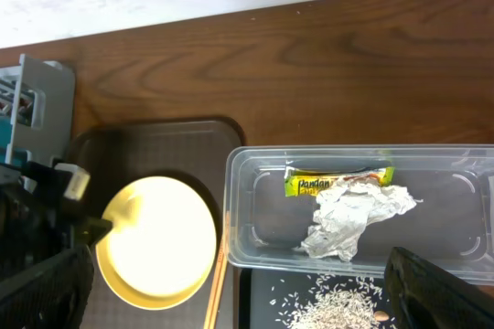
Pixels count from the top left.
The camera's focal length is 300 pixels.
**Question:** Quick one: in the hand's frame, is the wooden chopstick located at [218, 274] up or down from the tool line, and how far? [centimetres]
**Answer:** The gripper should go 24.1 centimetres down.

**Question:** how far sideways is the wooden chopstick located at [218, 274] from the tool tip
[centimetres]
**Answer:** 2.5 centimetres left, more or less.

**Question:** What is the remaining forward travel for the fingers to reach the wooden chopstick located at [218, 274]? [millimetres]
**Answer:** Around 239 millimetres forward.

